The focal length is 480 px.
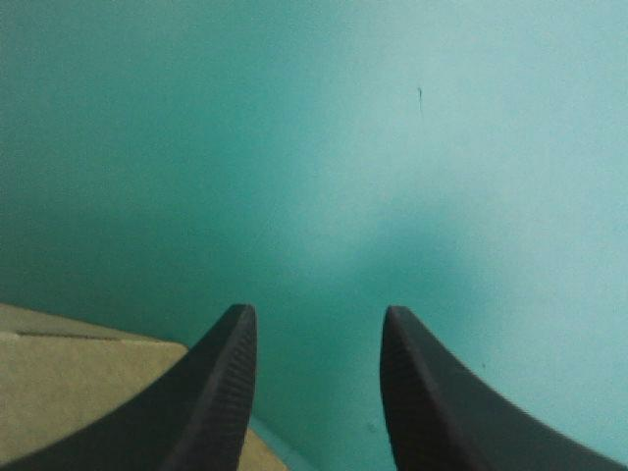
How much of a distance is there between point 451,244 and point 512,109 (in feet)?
0.233

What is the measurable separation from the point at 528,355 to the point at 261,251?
0.140m

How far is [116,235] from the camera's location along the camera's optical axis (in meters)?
0.278

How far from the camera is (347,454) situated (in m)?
0.246

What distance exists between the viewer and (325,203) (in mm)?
252

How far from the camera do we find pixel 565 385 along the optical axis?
0.226 metres

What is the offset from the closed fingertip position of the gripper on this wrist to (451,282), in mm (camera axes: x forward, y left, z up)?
(115, -66, -2)

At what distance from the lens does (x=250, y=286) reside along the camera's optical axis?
25.9cm

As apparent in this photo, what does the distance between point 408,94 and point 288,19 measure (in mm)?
77

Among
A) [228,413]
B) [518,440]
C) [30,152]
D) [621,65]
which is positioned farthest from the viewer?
[30,152]

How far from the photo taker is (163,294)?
0.270m

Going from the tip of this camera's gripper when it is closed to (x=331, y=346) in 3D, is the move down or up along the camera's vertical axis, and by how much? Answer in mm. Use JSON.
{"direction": "down", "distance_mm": 37}

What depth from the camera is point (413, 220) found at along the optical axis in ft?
0.794

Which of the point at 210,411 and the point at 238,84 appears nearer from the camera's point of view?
the point at 210,411

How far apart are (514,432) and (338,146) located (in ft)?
0.637

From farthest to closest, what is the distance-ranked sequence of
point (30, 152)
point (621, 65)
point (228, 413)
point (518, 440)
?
point (30, 152) > point (621, 65) > point (228, 413) > point (518, 440)

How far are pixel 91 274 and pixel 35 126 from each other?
0.315 ft

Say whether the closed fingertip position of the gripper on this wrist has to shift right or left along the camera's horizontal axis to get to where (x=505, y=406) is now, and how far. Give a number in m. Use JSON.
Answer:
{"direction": "right", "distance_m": 0.029}

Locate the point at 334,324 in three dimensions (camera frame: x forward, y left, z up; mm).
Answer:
(249, -11, -57)

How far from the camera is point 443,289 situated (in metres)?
0.238

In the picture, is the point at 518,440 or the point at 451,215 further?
the point at 451,215

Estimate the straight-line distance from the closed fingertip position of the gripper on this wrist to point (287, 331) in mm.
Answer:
136

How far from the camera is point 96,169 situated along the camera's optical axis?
282 mm

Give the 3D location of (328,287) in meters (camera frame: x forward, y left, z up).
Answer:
(0.250, -0.008, -0.038)

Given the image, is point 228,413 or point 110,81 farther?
point 110,81

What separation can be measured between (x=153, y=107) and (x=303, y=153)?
92 millimetres

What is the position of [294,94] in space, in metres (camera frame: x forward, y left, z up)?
(0.258, 0.010, 0.063)
